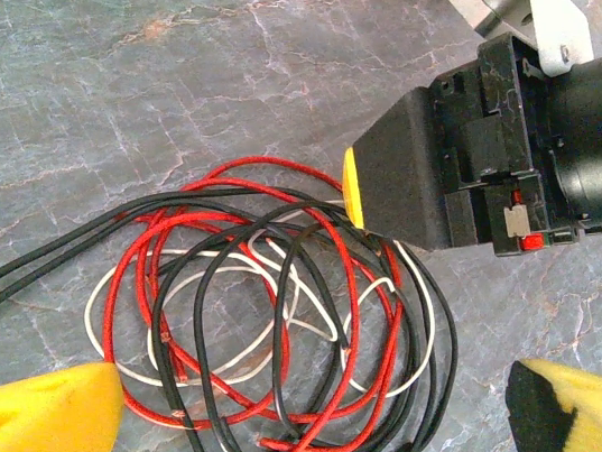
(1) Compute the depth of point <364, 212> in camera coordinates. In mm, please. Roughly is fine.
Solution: Point <364, 212> sits about 179 mm away.
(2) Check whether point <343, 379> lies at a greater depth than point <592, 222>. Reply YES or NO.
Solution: YES.
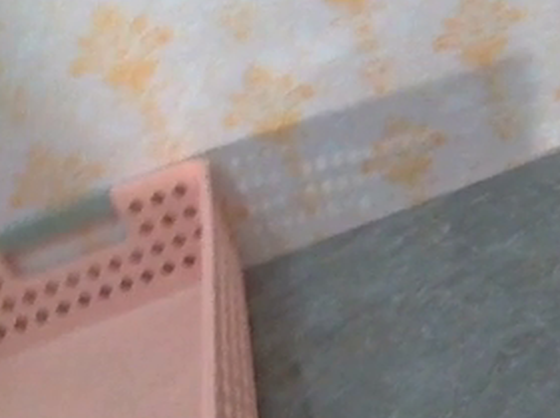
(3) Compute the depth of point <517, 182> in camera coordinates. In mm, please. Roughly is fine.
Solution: Point <517, 182> sits about 513 mm away.
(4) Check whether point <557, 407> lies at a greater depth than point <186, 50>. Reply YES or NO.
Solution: NO.
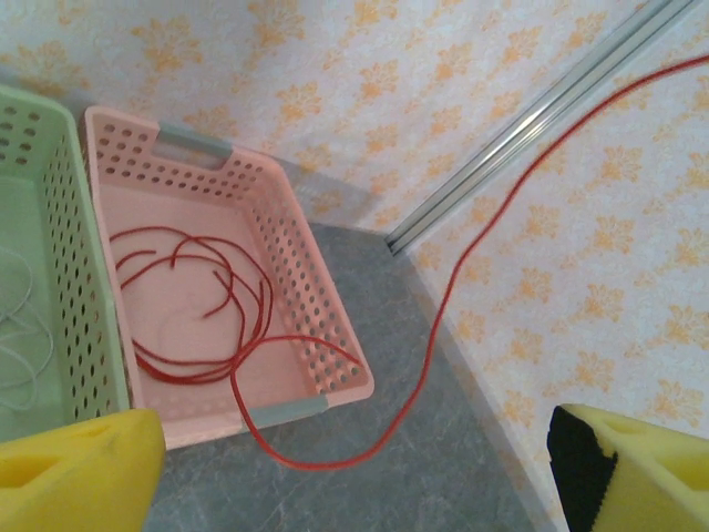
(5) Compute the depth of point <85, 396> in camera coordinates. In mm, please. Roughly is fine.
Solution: Point <85, 396> sits about 275 mm away.
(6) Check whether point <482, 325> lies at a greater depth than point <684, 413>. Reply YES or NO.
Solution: YES.
